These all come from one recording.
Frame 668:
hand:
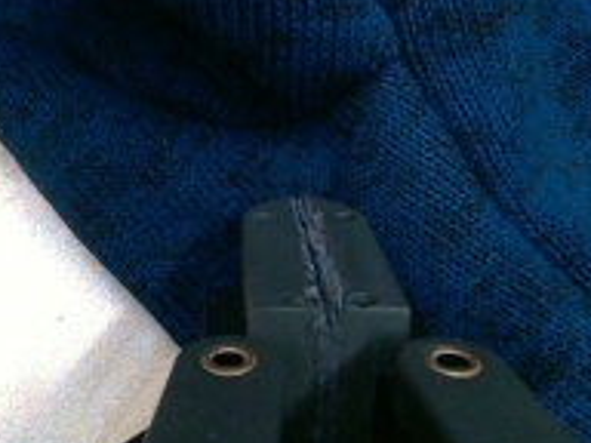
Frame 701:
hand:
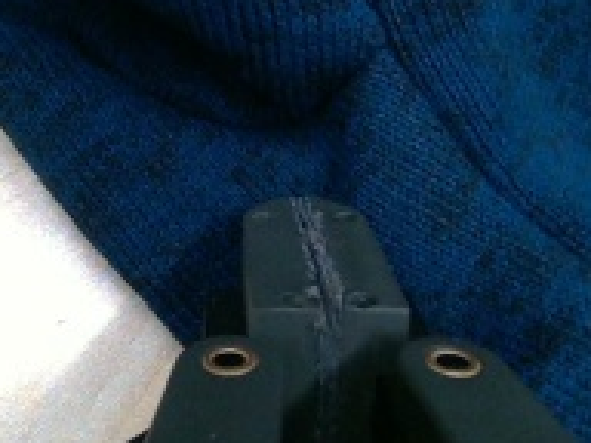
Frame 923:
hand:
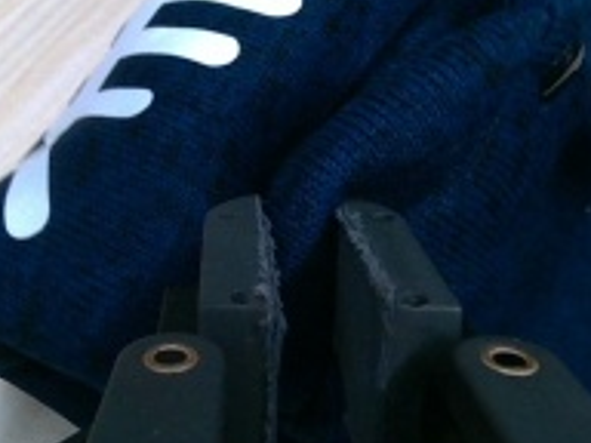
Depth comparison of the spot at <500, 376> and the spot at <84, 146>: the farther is the spot at <84, 146>.
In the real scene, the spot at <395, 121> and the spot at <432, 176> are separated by 0.018 m, point to point.
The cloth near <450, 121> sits 0.120 m from the camera.
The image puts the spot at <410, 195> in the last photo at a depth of 0.125 m.
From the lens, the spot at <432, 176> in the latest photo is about 0.126 m away.
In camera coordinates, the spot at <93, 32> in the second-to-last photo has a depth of 0.102 m.
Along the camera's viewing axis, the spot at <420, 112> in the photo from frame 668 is 0.102 m out.
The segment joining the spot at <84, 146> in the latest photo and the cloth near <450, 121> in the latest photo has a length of 0.065 m.
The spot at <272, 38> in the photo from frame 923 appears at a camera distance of 0.128 m.
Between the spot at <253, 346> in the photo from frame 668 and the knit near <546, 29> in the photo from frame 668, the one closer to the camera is the spot at <253, 346> in the photo from frame 668.
